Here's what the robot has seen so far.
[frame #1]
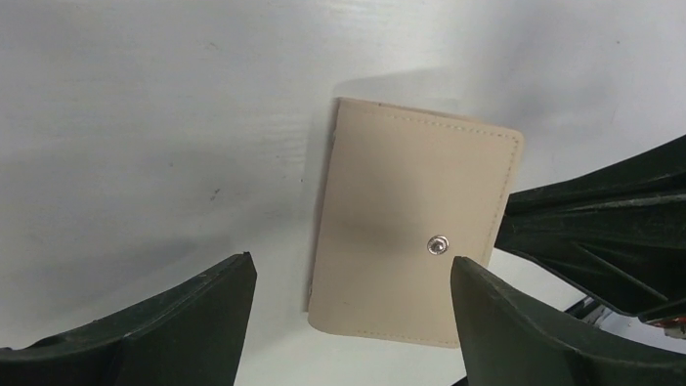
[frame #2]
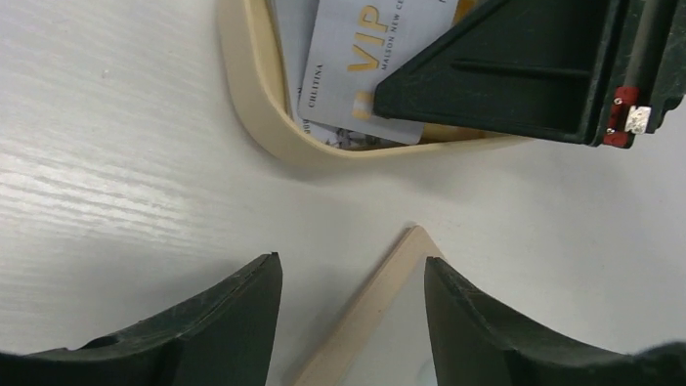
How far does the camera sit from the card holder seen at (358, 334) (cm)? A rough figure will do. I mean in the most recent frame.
21 centimeters

